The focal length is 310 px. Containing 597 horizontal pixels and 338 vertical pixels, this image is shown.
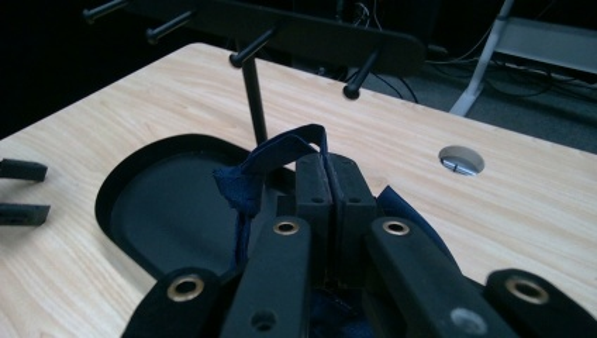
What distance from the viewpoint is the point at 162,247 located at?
293 mm

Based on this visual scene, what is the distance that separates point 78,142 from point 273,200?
302 millimetres

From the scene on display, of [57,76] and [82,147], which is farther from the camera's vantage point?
[57,76]

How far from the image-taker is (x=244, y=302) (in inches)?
2.00

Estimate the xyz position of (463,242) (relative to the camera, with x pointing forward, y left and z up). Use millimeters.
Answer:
(280, -154, -67)

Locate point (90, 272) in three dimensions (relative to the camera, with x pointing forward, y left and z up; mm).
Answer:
(280, 191, -95)

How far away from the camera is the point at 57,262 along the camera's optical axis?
11.39 inches

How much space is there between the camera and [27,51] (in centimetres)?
80.9

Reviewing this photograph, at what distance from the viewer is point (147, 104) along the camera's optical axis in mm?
474

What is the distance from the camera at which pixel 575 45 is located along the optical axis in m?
1.190

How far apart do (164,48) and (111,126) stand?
0.925 m

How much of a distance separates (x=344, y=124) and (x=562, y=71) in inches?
70.96

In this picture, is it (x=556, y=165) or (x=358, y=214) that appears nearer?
(x=358, y=214)

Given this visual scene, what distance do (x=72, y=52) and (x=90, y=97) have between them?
1.905 feet

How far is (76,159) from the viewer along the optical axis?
394mm

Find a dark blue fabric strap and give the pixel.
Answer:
(278,157)

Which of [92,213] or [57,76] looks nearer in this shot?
[92,213]

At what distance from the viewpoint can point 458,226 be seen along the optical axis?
29.3cm
